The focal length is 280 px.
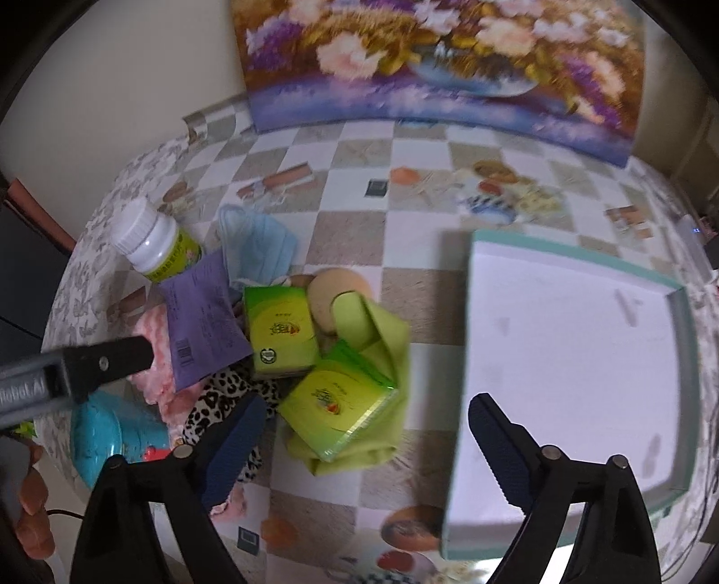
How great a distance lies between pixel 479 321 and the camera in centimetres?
19.4

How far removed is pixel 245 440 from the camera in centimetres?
8.7

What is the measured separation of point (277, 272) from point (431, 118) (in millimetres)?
287

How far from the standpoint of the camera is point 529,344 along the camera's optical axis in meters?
0.182

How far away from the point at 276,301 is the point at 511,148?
328mm

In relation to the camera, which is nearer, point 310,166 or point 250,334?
point 250,334

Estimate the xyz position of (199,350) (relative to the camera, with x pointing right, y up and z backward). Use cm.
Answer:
(-11.0, -2.3, -15.9)

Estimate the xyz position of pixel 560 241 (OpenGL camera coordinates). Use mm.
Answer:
(191, 73, -213)

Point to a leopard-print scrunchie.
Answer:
(225, 404)

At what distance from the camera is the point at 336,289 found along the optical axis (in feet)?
0.662

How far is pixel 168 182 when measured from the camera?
13.00 inches

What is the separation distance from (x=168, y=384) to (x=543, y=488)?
23.5 cm

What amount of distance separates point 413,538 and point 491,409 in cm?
13.7

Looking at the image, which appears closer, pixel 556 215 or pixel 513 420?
pixel 513 420

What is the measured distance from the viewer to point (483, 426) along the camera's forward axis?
89mm

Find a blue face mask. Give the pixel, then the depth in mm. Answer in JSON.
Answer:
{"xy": [256, 244], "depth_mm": 210}

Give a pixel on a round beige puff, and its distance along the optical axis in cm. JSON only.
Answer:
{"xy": [322, 291], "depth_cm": 20.3}

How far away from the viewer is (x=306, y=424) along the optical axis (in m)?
0.155

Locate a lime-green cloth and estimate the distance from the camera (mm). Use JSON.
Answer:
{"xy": [378, 360], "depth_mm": 178}

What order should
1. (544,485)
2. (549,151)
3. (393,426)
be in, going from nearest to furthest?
(544,485) → (393,426) → (549,151)

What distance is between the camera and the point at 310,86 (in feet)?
0.887

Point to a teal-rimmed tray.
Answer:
(674, 404)
